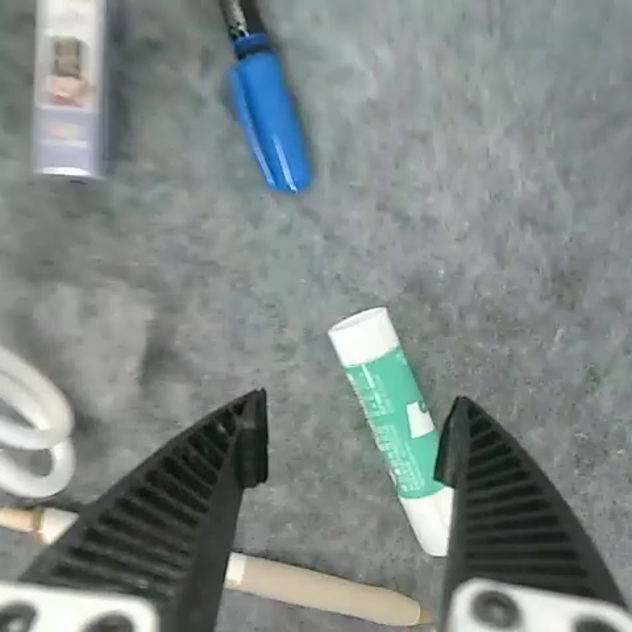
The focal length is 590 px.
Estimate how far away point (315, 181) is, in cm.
18.9
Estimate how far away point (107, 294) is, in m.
0.18
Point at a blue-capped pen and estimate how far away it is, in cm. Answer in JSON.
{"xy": [269, 119], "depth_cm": 17.4}
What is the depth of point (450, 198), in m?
0.20
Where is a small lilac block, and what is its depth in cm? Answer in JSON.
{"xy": [71, 86], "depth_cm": 16.6}
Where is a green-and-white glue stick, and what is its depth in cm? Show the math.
Location: (393, 421)
Endpoints: (377, 444), (432, 420)
Size in the image = √((432 − 377)² + (444 − 420)²) = 60 px
Real size ≈ 1.9 cm
Distance from the camera = focal length × real size ÷ size in the image = 590 × 1.9 ÷ 60 = 18.7 cm
